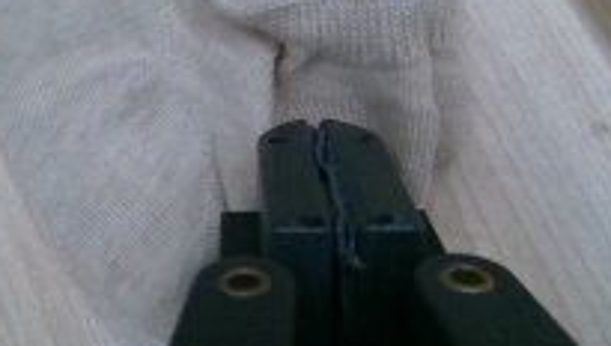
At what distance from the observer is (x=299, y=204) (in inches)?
2.79

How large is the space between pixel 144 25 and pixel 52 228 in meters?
0.041

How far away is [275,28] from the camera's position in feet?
0.330

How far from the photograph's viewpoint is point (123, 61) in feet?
0.383

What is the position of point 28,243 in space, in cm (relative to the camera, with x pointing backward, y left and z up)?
(-11.6, 5.1, -1.3)

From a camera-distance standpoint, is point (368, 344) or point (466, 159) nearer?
point (368, 344)

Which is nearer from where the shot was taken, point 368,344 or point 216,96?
point 368,344

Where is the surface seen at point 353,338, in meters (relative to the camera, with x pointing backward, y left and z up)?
(-0.068, -0.005, -0.017)

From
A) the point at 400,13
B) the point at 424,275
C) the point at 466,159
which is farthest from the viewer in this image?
the point at 466,159

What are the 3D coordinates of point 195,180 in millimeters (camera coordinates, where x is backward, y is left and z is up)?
(-105, 18, -1)

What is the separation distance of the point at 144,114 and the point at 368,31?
0.132 feet

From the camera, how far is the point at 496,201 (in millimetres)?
118

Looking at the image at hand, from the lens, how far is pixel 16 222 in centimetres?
11.7

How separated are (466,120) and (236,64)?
44 mm

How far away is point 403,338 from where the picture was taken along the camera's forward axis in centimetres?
6.8

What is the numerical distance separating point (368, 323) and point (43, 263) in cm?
7.2

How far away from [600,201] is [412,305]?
6.9 centimetres

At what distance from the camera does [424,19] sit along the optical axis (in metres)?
0.100

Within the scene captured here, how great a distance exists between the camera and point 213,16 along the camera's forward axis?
105 mm

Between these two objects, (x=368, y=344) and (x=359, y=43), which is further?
(x=359, y=43)

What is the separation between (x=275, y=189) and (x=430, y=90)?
0.040 m

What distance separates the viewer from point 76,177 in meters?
0.117

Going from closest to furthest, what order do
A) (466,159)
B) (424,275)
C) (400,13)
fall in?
1. (424,275)
2. (400,13)
3. (466,159)
